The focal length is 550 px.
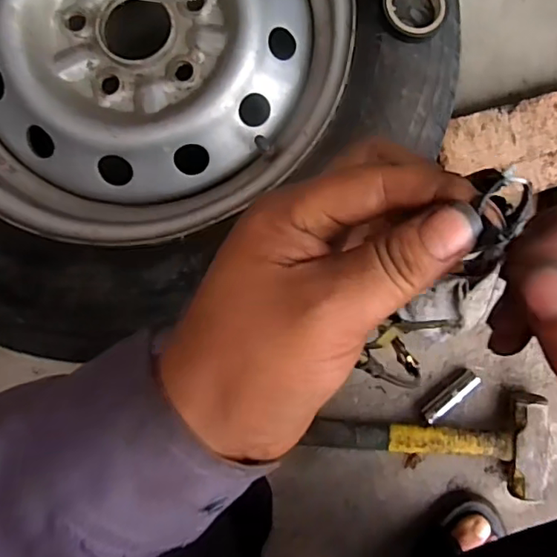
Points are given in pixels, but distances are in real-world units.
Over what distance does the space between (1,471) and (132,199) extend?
34.0 cm

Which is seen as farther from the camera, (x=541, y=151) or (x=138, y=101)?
(x=541, y=151)

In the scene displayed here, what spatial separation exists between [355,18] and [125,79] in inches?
8.94

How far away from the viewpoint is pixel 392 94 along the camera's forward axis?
1.452 ft

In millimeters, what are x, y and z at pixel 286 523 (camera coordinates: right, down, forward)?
(17, 272, 689)

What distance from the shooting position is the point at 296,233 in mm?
193

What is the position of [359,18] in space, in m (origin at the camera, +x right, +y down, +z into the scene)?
(0.074, -0.239, 0.457)

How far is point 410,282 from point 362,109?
0.995 feet

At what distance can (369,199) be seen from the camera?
0.190 metres

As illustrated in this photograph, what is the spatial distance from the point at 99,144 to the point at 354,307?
1.297 feet

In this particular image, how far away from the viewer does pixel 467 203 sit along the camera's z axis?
7.01 inches

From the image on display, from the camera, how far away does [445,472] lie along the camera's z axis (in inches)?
25.98

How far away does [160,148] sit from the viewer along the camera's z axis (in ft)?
1.639

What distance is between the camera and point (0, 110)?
526 millimetres

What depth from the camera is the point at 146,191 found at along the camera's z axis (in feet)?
1.717

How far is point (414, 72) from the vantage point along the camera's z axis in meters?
0.444

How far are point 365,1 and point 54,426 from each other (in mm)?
413

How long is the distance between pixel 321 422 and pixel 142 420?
0.498 meters

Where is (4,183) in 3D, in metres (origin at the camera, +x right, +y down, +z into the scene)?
(-0.241, -0.092, 0.516)
